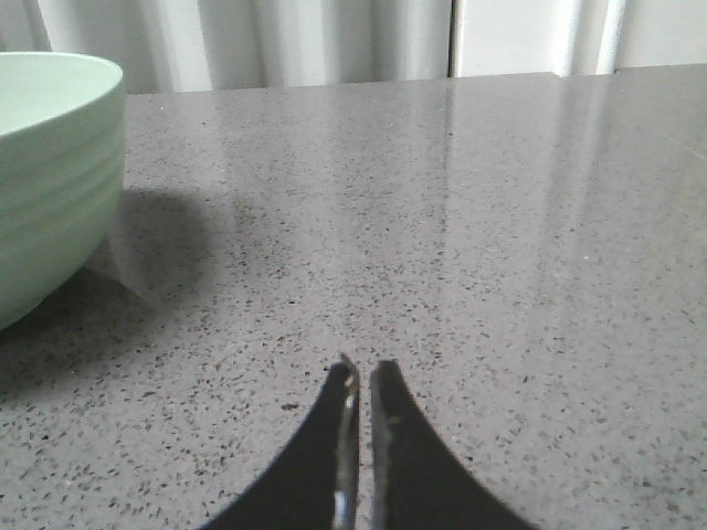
Using the camera on my hand, how far up or down is the bowl seen at <62, 99> from where I point (meters)?
up 0.045

How far forward along the gripper's axis does the bowl seen at <62, 99> sit relative to the gripper's fingertips (meters)? Digits only.
0.209

How far left or right should I steer the arm to line up with the bowl seen at <62, 99> (meters)?
left 0.157

